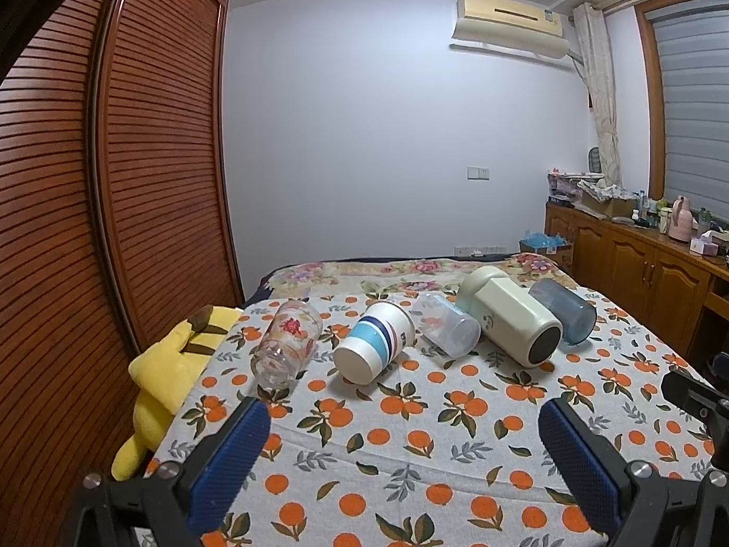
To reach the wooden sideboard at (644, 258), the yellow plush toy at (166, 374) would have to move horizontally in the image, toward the right.
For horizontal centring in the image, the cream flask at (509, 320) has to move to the left.
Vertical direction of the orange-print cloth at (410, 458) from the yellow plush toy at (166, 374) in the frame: down
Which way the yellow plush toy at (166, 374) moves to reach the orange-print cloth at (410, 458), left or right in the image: right.
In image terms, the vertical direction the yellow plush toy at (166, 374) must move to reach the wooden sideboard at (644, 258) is up.
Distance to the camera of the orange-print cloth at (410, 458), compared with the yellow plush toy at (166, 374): closer.
